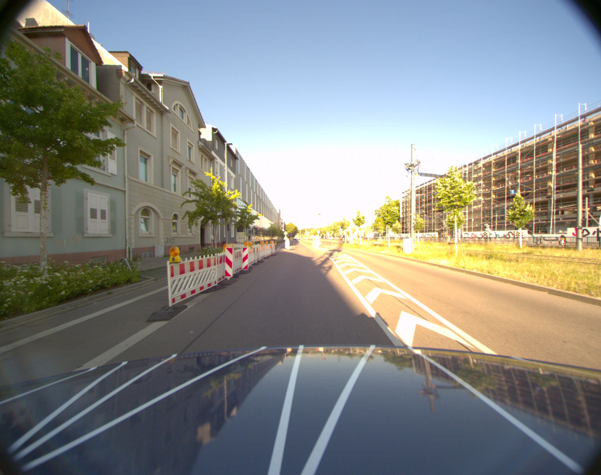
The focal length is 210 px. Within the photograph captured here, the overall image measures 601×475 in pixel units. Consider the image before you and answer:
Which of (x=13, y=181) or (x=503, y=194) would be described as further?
(x=503, y=194)

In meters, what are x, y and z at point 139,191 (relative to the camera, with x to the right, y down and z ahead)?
(-10.46, -3.09, 13.57)

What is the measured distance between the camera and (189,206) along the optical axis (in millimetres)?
20091

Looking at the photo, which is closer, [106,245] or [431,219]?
[106,245]

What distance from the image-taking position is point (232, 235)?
109ft

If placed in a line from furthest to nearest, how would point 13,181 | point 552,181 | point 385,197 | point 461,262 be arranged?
point 552,181 → point 385,197 → point 461,262 → point 13,181

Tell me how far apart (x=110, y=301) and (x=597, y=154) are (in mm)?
65284

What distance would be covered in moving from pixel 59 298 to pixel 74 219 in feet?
23.2

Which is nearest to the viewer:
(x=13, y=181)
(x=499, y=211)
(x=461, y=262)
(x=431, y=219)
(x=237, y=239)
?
(x=13, y=181)

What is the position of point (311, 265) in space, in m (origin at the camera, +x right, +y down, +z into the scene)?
(0.56, 1.54, 12.65)

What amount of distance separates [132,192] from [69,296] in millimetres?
10265

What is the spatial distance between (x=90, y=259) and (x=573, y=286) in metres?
18.6

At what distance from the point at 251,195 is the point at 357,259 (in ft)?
128

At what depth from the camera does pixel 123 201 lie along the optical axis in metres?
12.3

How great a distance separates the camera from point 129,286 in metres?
7.20

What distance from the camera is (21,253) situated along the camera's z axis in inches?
305

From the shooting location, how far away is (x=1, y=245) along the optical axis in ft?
23.7

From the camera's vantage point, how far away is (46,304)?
187 inches

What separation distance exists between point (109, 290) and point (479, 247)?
121ft

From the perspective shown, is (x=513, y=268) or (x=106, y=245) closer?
(x=513, y=268)

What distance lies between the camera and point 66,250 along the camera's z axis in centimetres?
928

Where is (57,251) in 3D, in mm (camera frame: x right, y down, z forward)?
(-10295, 497, 8883)

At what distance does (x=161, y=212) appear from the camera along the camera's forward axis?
51.8ft
